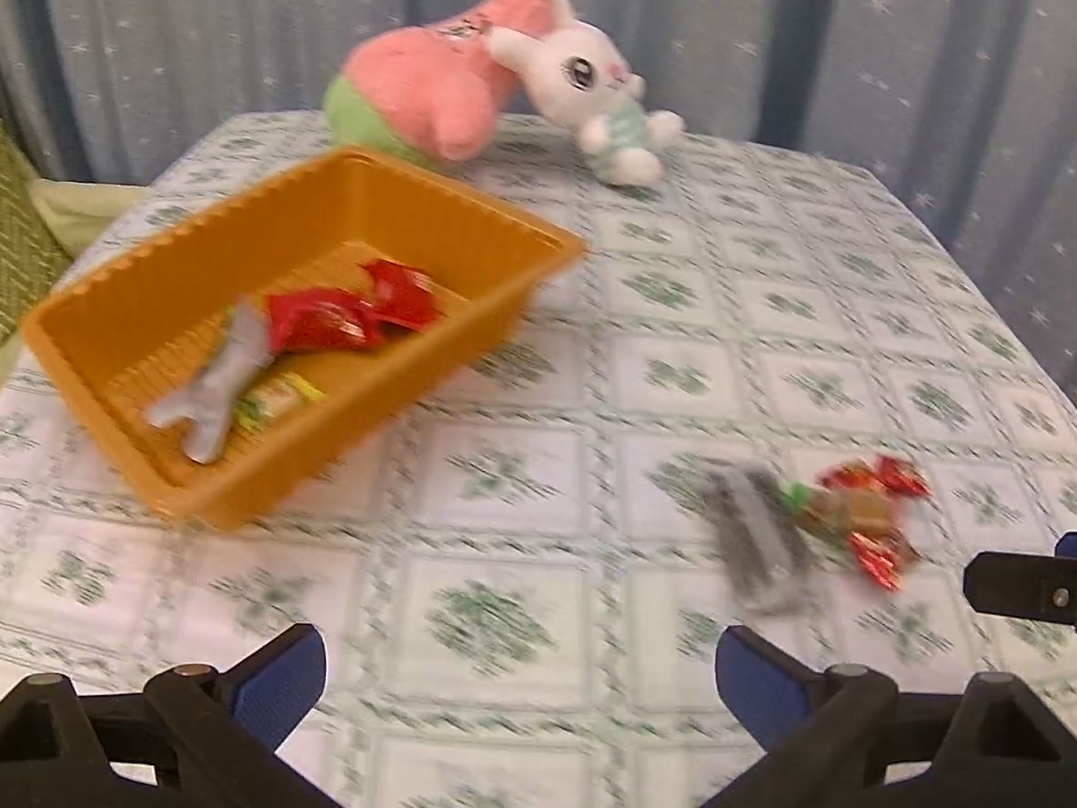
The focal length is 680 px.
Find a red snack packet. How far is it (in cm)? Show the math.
Pixel: (405, 301)
Endpoints: (371, 300), (432, 286)
Apparent size = sqrt((432 - 371)^2 + (300 - 286)^2) = 63 px
Real size ≈ 3.8 cm
Depth = focal length * real size / apparent size = 680 * 3.8 / 63 = 41.0 cm
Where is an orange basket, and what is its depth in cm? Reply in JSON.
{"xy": [132, 329], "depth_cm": 36.4}
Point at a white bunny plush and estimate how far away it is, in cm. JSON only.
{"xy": [577, 79], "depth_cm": 49.3}
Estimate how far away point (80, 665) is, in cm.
24.8
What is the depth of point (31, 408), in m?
0.345
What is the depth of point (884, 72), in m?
0.649
